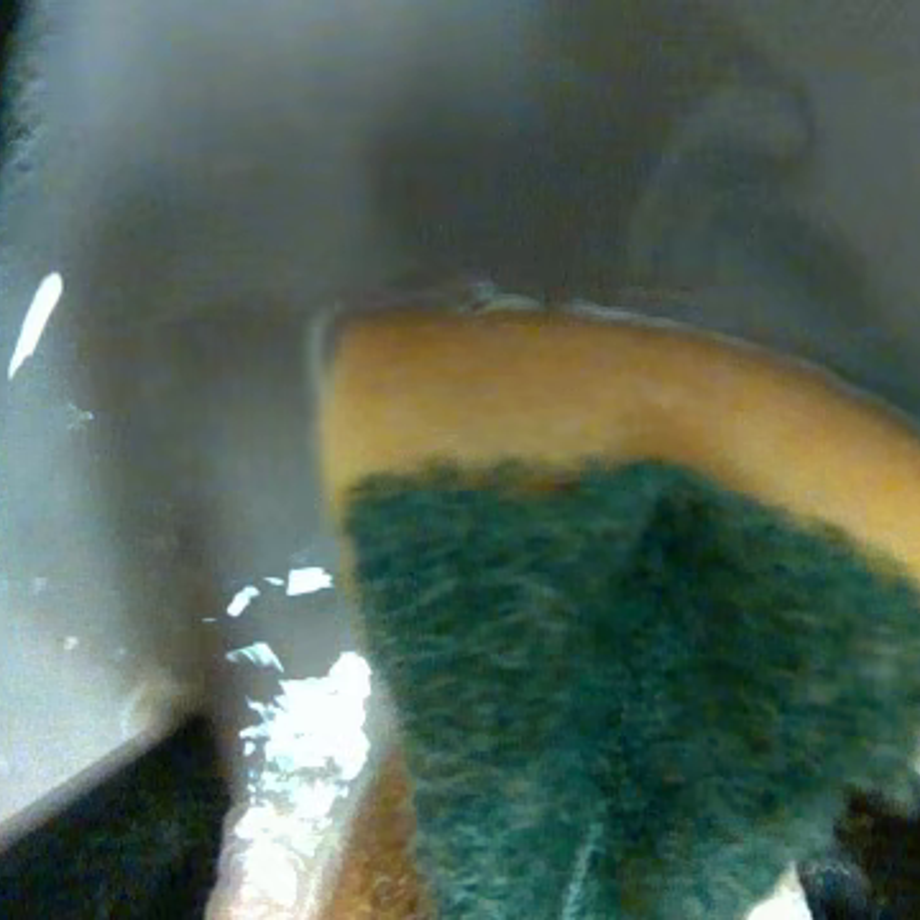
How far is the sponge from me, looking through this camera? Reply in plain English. The sponge sits 6.5 centimetres from the camera.
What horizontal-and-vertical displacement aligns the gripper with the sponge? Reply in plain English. In the plane at right angles to the fingers, the tool must move to align with the sponge by 1.7 centimetres right and 4.0 centimetres up.
